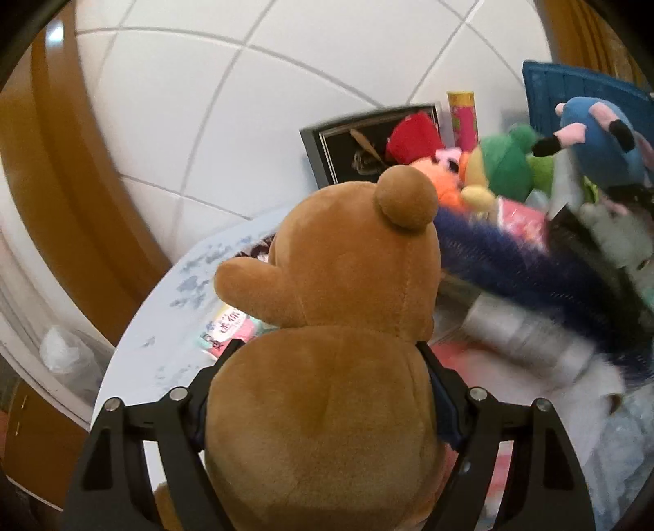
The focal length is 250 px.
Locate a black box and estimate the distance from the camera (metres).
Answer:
[352,147], 0.417 metres

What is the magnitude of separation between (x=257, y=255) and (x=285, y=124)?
338 mm

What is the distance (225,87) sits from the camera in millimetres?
430

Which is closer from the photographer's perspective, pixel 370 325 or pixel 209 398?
pixel 209 398

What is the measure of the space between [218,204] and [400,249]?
2.047 ft

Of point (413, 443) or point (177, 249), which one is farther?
point (177, 249)

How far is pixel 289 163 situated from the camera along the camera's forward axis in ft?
1.894

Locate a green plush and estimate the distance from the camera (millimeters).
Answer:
(511, 163), 213 millimeters

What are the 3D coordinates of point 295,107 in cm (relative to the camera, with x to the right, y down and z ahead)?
(-7.1, -39.7, 48.9)

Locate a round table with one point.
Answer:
(164, 311)

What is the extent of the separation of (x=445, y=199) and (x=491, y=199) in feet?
0.180

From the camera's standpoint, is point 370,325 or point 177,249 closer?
point 370,325

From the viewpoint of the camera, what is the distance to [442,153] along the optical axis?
34.8cm

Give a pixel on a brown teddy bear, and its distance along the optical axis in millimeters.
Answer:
[327, 327], 96 millimeters

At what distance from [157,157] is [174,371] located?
1.772 feet

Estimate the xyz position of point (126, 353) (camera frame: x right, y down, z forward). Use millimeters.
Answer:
(-395, 153, 365)

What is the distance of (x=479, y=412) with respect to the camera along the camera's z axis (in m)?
0.061

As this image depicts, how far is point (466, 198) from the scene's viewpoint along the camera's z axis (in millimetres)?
235

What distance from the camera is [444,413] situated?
7.0 cm

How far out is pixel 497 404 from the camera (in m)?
0.064

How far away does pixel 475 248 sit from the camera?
180 millimetres
